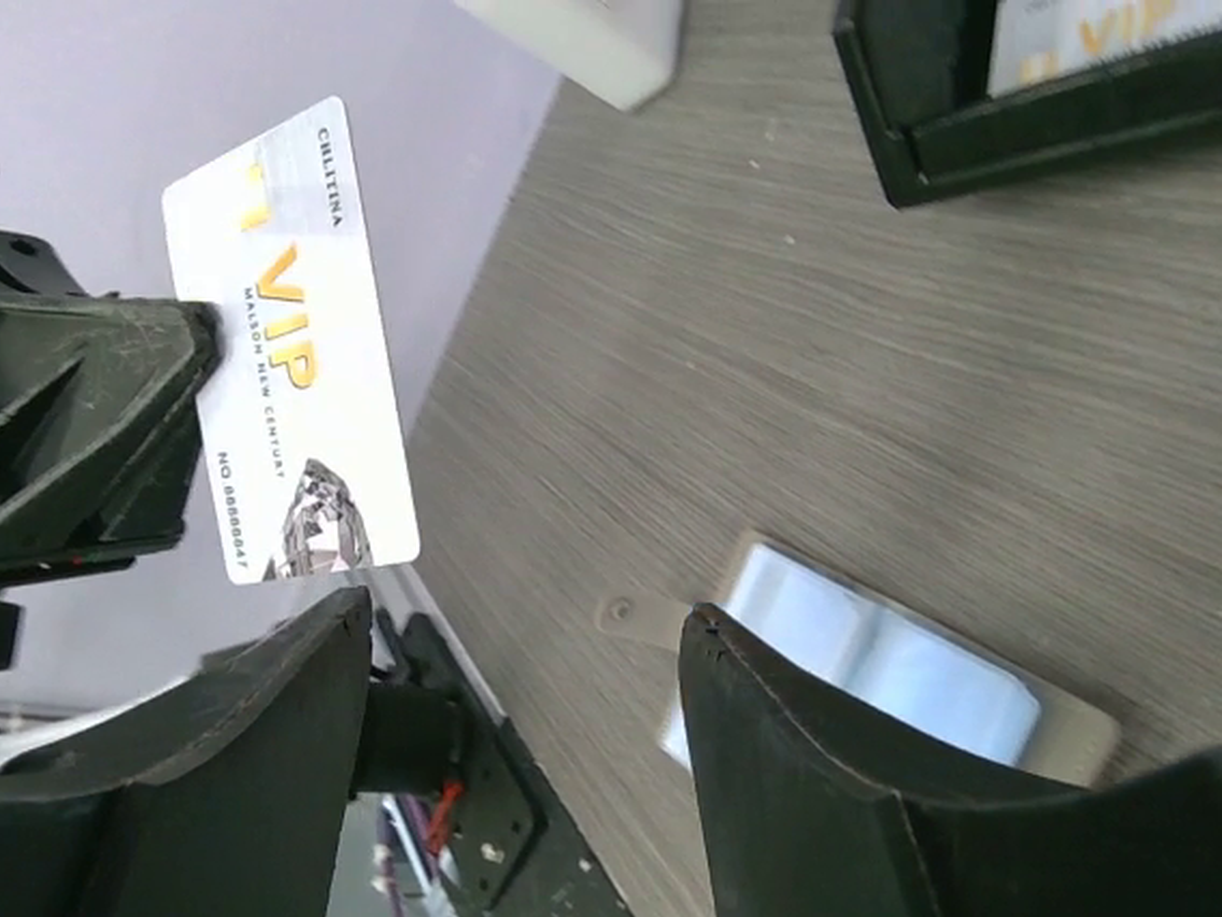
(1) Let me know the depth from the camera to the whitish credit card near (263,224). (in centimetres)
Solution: 16.0 cm
